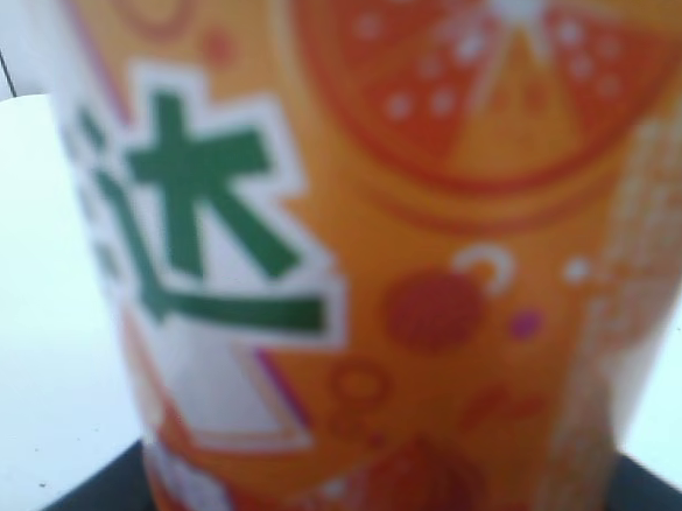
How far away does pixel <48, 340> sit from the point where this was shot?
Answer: 279 mm
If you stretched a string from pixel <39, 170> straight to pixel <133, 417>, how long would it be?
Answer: 298 mm
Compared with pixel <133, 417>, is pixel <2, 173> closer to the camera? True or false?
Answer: false
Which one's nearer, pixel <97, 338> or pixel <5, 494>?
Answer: pixel <5, 494>
